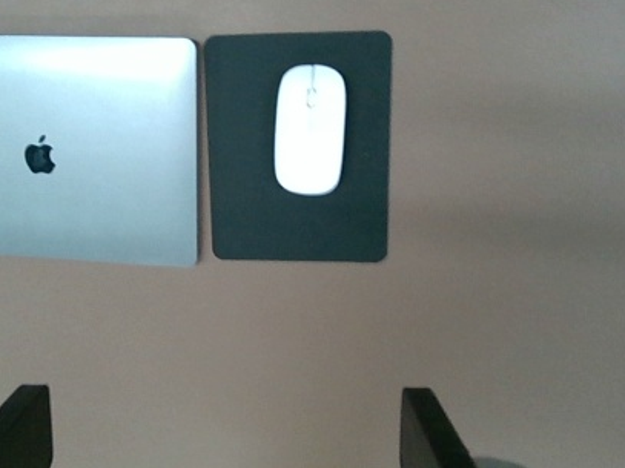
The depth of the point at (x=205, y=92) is 52.1 cm.
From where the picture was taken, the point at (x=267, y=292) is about 57.5 cm away.
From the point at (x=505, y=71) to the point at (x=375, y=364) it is 29.5 cm.
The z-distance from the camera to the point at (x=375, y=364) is 59.3 cm.
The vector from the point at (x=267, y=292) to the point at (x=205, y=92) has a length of 19.7 cm.
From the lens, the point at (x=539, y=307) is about 57.0 cm away.
